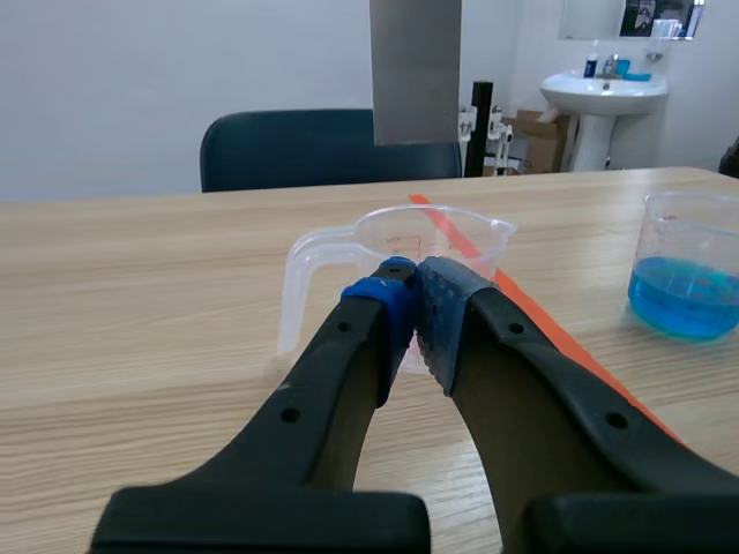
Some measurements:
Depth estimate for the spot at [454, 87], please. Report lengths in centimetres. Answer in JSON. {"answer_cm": 24.4}
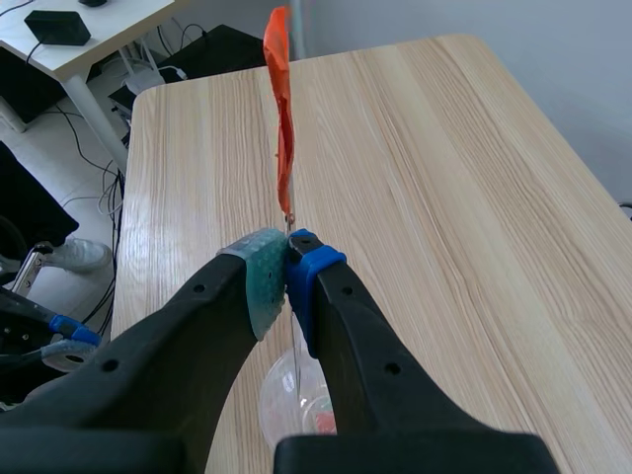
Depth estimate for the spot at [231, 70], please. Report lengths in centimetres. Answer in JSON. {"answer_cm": 106.5}
